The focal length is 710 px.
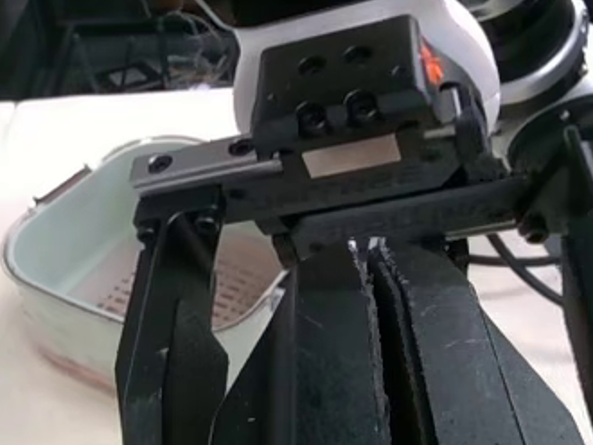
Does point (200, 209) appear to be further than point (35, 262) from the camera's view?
No

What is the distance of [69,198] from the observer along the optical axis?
402mm

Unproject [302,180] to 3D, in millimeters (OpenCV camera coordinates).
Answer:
(1, -9, 145)

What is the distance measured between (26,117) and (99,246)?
0.833 feet

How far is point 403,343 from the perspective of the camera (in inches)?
2.82

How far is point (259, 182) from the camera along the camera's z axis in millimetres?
147

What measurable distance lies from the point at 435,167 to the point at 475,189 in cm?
1.0

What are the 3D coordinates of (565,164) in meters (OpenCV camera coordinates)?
(0.051, -0.011, 0.133)

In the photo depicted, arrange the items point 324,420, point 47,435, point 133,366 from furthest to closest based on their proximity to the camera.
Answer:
point 47,435 → point 133,366 → point 324,420

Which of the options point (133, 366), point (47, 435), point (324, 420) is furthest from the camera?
point (47, 435)

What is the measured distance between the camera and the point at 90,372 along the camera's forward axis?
1.229ft

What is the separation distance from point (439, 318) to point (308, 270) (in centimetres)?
1.6

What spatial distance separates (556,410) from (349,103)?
7.8 centimetres

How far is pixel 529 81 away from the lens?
279mm

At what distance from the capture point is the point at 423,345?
70 mm

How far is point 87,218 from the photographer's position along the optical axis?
0.420 meters

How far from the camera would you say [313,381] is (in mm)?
65

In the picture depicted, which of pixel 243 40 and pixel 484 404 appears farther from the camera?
pixel 243 40

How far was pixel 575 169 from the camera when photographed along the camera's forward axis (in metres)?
0.130

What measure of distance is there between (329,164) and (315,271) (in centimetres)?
6.3

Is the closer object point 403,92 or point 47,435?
point 403,92

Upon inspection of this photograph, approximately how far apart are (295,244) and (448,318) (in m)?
0.084

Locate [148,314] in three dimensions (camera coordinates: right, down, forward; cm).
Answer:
(-2.6, 1.6, 12.4)
